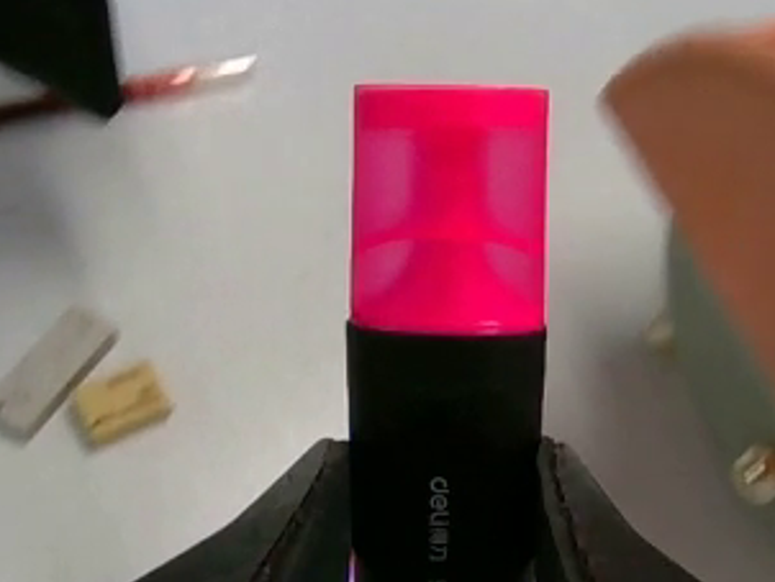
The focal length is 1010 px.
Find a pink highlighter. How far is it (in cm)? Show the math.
Position in the image: (445, 339)
Edges: (352, 444), (537, 448)
Apparent size = √((537 − 352)² + (448 − 444)²) = 185 px
Actual size ≈ 2.5 cm
Distance from the camera = focal length × actual size ÷ apparent size = 1010 × 2.5 ÷ 185 = 13.6 cm
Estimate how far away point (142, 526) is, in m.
0.38
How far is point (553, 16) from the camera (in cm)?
53.7
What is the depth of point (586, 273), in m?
0.47
